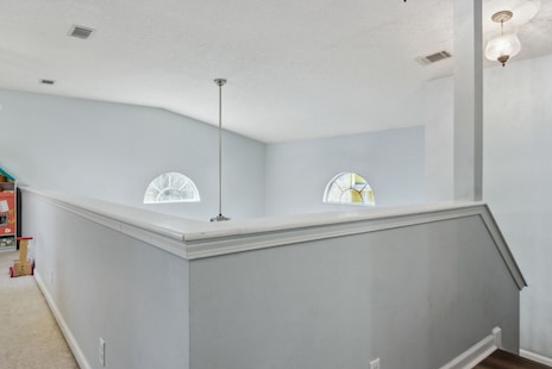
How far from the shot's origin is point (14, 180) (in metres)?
5.28

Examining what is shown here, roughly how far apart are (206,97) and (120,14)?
264cm

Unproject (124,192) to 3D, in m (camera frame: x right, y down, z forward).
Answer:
(-2.85, 0.14, 6.47)

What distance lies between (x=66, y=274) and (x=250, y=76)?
3.19 metres

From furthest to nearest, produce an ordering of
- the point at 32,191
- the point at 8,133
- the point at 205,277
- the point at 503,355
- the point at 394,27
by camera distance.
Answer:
the point at 8,133 > the point at 32,191 > the point at 394,27 > the point at 503,355 > the point at 205,277

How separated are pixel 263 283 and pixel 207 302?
21 cm

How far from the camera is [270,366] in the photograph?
1.18 metres

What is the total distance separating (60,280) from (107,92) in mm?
3869

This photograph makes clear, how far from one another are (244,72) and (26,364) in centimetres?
364

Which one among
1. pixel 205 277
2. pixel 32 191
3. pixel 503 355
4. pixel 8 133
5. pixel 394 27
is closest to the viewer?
pixel 205 277

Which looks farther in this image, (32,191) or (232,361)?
(32,191)

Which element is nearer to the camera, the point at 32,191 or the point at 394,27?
the point at 394,27

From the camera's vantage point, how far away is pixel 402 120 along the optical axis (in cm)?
556

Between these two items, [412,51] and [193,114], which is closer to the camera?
[412,51]

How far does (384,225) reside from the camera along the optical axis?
5.12ft

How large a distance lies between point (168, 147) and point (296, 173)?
2851mm

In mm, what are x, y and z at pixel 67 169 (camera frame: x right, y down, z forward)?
(-3588, -258, 5877)

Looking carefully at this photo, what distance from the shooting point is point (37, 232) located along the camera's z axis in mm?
3875

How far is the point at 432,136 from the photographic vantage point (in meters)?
4.35

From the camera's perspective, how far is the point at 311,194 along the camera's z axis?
7601mm

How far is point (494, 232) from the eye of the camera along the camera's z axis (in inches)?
91.9

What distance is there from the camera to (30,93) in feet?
18.3

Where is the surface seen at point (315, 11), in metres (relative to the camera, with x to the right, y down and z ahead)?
(0.33, -1.45, 2.92)
